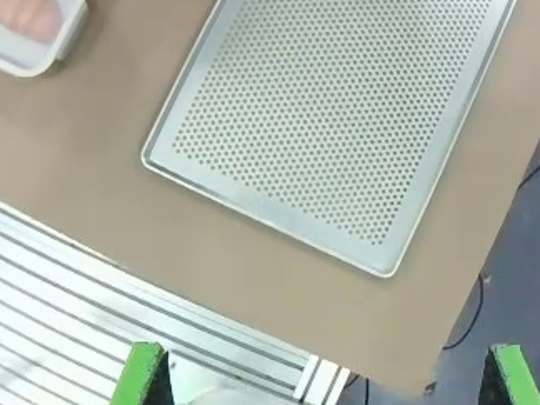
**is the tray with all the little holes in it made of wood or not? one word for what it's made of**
metal

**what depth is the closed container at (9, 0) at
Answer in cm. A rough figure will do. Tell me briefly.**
Maybe 61 cm.

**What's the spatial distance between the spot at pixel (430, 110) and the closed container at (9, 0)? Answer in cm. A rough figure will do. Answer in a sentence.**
My estimate is 49 cm.

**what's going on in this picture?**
a perforated metal tray sits on a brown tabletop next to a ridged metal surface, with part of a pale container in one corner and green-tipped gripper fingers at the bottom.

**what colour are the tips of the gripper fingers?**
they're bright green.

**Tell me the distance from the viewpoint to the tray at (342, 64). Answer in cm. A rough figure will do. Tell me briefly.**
Roughly 66 cm.

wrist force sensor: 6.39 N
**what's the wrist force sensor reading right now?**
6.39 N

